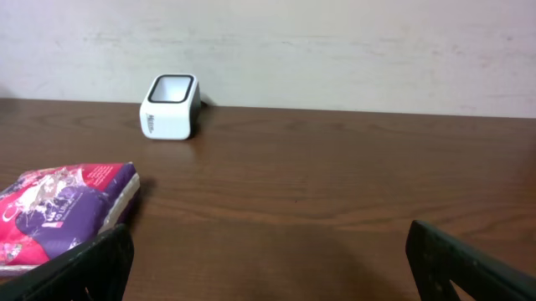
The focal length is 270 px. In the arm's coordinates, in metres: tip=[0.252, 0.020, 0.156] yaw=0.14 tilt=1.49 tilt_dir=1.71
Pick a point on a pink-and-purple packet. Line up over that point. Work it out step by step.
Pink-and-purple packet: at (65, 201)
Going straight down, the gripper lands: below the image
Error right in the image ≈ -0.197 m
Error up in the image ≈ 0.137 m
Image right, in the arm's axes = (cos(yaw), sin(yaw)) = (cos(0.14), sin(0.14)) = (0.990, 0.140)
Image up, in the arm's axes = (-sin(yaw), cos(yaw)) = (-0.140, 0.990)
Move = error right · image right + error up · image up = -0.197 · (0.990, 0.140) + 0.137 · (-0.140, 0.990) = (-0.214, 0.108) m
Goal = tip + move = (0.252, 0.020) + (-0.214, 0.108) = (0.038, 0.128) m
Length of the move = √((-0.214)² + 0.108²) = 0.240 m
Lined up before the move (within 0.02 m)? 0.240 ≥ 0.02, so no
